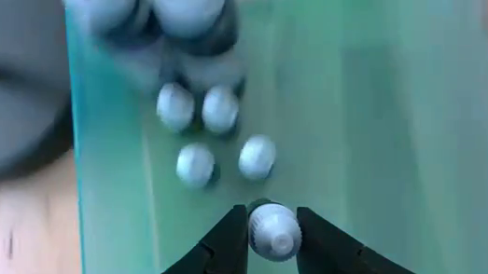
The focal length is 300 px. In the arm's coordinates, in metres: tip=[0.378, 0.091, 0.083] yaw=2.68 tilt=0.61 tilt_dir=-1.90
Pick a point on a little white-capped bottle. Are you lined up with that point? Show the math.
Little white-capped bottle: pixel (274, 231)
Spot straight below the gripper: (278, 223)
Error right in the picture ≈ -0.001 m
Error up in the picture ≈ -0.004 m
Picture right, in the arm's axes = (cos(yaw), sin(yaw)) = (cos(2.68), sin(2.68)) = (-0.895, 0.445)
Picture up, in the arm's axes = (-sin(yaw), cos(yaw)) = (-0.445, -0.895)
Move = error right * picture right + error up * picture up = -0.001 * (-0.895, 0.445) + (-0.004) * (-0.445, -0.895) = (0.003, 0.003) m
Target = tip + move = (0.378, 0.091) + (0.003, 0.003) = (0.381, 0.094) m
Length of the move = sqrt(0.003^2 + 0.003^2) = 0.004 m
Lined up (within 0.02 m)? 0.004 < 0.02, so yes
